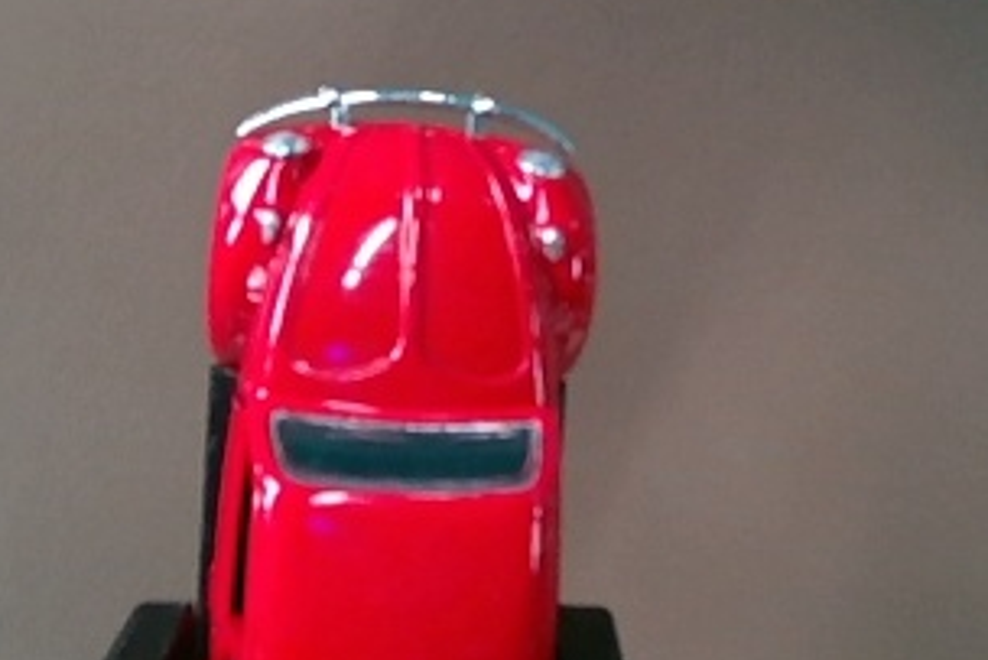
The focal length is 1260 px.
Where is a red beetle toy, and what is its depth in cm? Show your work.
Location: (404, 235)
Opposite edges: (206, 534), (557, 547)
Apparent size = √((557 − 206)² + (547 − 534)²) = 351 px
Actual size ≈ 3.8 cm
Distance = focal length × actual size ÷ apparent size = 1260 × 3.8 ÷ 351 = 13.6 cm
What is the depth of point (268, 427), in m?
0.134
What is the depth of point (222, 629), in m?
0.138
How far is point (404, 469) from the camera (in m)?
0.132
